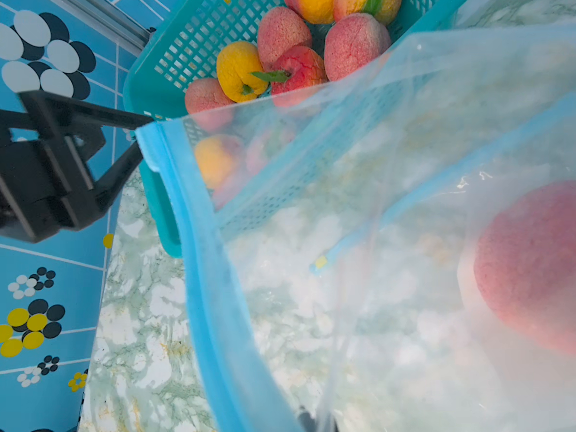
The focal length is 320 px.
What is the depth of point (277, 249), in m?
0.36
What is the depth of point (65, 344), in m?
0.59
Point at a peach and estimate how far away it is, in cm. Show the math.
Position in the image: (283, 32)
Edges: (257, 46), (303, 20)
Size in pixels = sqrt((303 - 257)^2 + (46 - 20)^2) = 53 px
Physical size: about 5.6 cm
Depth = focal length * physical size / size in pixels = 320 * 5.6 / 53 = 33.8 cm
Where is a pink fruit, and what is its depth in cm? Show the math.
Position in the image: (358, 40)
Edges: (324, 59), (382, 25)
Size in pixels = sqrt((382 - 324)^2 + (59 - 25)^2) = 67 px
Physical size: about 6.0 cm
Depth = focal length * physical size / size in pixels = 320 * 6.0 / 67 = 28.7 cm
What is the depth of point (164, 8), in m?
0.57
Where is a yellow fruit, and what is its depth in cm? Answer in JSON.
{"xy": [238, 59], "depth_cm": 38.9}
